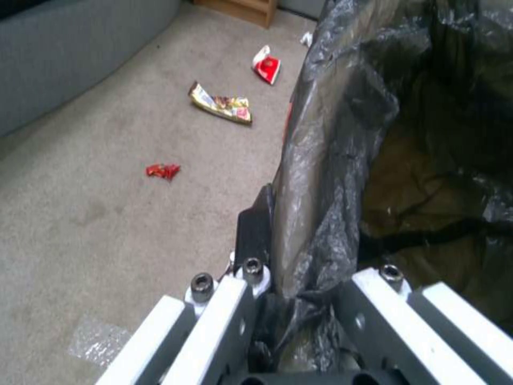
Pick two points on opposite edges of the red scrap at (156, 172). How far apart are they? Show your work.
True size ~ 7.1 cm
Edges: (145, 172), (177, 172)
Size in the image = 177 - 145 = 32 px
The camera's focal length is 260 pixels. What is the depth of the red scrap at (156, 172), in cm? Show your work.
Distance from the camera = focal length * true size / size in the image = 260 * 7.1 / 32 = 57.7 cm
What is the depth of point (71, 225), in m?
0.470
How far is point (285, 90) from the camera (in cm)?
94.4
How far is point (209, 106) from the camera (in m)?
0.785
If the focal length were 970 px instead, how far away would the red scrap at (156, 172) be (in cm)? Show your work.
Distance from the camera = focal length * true size / size in the image = 970 * 7.1 / 32 = 215.2 cm
